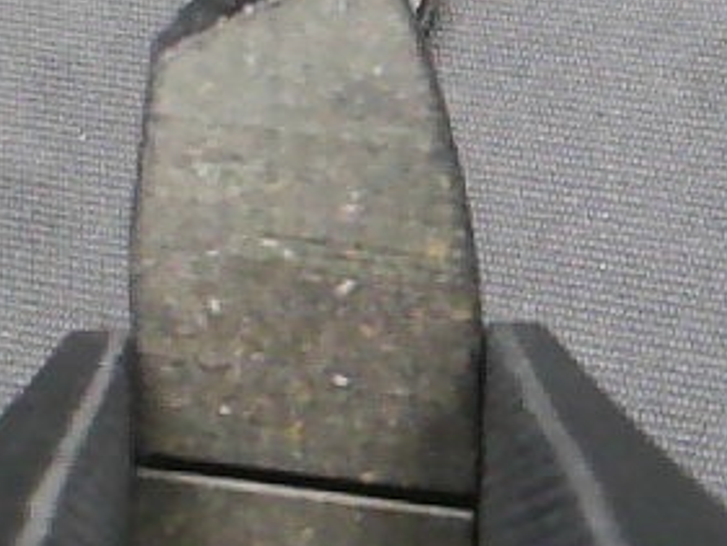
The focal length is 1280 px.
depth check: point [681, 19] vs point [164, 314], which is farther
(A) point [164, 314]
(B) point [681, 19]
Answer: (B) point [681, 19]
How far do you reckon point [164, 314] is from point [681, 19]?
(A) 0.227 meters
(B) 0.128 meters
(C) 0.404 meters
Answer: (A) 0.227 meters
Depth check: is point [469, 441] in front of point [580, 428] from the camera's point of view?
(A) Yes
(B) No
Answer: (B) No
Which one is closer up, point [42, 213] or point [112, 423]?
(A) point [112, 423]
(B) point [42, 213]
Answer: (A) point [112, 423]
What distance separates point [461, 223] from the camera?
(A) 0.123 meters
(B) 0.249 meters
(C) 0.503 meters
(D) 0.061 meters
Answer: (A) 0.123 meters
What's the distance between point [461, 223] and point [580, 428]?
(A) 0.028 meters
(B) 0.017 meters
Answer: (A) 0.028 meters
